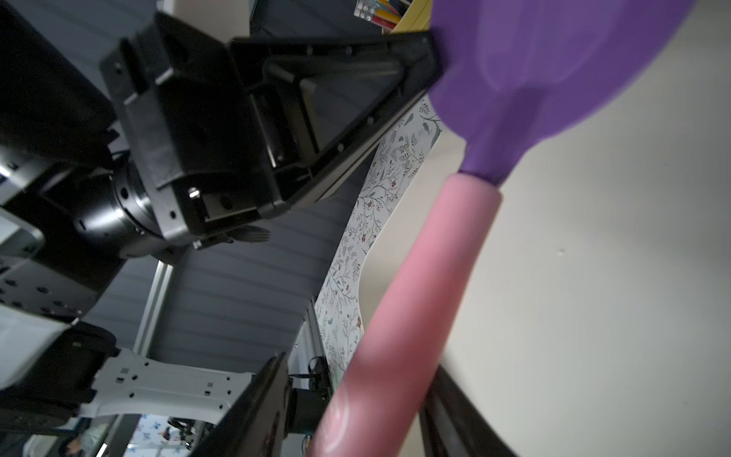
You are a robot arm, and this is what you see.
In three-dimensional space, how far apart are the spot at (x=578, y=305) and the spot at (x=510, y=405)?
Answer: ~8.8 cm
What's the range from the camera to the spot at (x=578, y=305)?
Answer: ~17.8 cm
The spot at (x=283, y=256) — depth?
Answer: ~67.4 cm
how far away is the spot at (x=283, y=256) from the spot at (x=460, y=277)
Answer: ~64.1 cm
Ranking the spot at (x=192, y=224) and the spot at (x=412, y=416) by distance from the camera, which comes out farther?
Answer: the spot at (x=192, y=224)
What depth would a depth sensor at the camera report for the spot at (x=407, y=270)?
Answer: ~7.6 cm
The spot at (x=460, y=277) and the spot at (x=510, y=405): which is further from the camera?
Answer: the spot at (x=510, y=405)
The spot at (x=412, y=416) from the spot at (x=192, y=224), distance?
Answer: ~8.9 cm
